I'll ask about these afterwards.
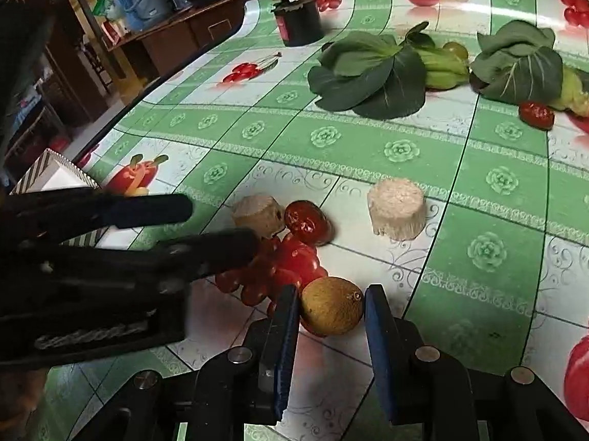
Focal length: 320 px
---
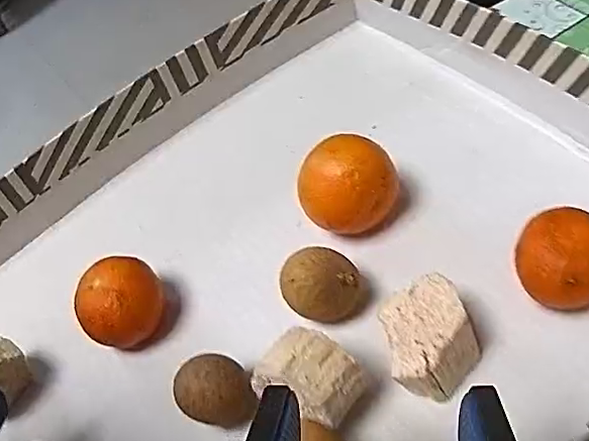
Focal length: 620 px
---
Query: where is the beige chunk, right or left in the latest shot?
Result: right
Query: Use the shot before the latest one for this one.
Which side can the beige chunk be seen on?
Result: right
